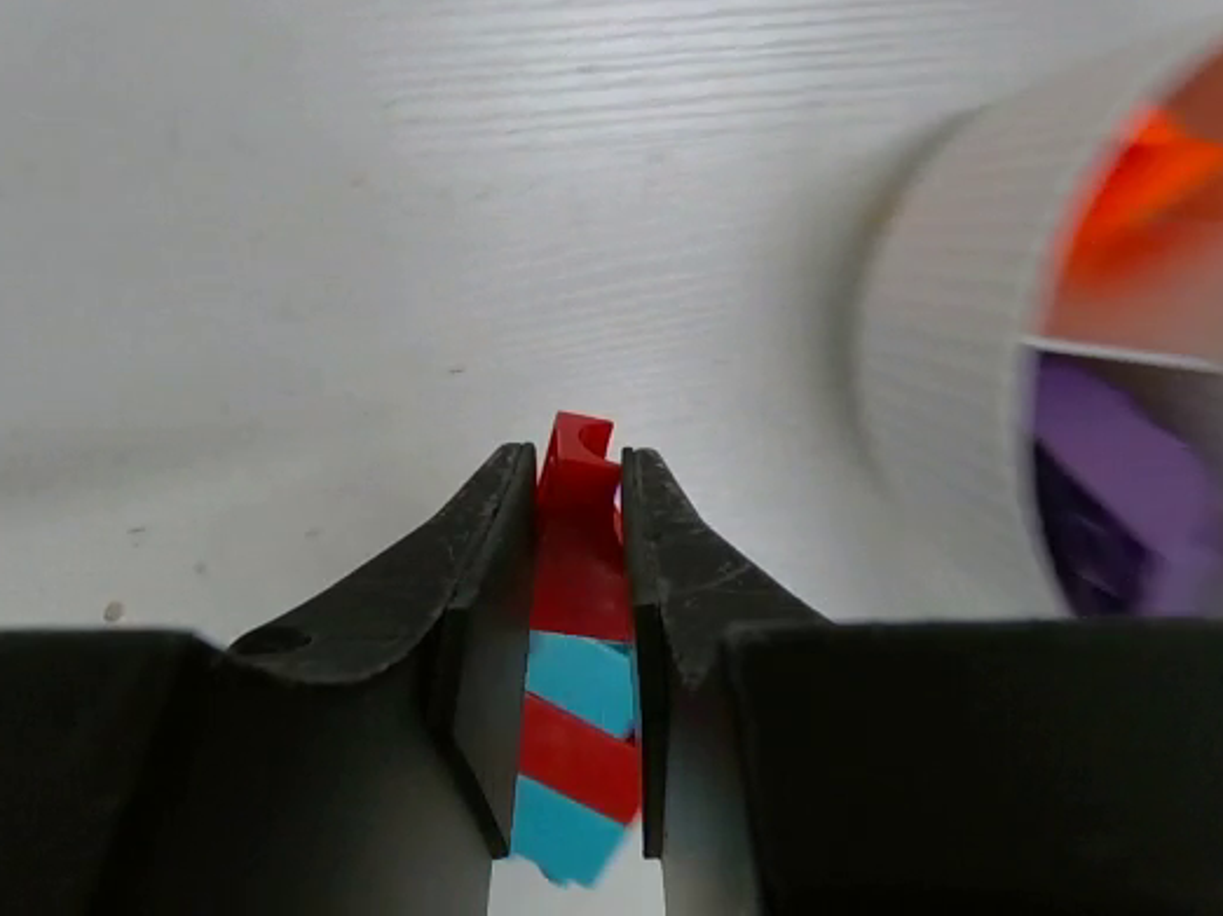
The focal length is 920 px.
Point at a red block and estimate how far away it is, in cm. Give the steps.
Pixel: (570, 757)
Opposite edges: (563, 794), (594, 726)
Span in pixels = sqrt((594 - 563)^2 + (794 - 726)^2) = 75 px
True span: about 1.9 cm
Distance from the camera = focal length * true span / span in pixels = 920 * 1.9 / 75 = 23.3 cm
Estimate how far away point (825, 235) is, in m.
0.25
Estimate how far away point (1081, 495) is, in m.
0.16
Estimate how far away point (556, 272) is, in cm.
23.8
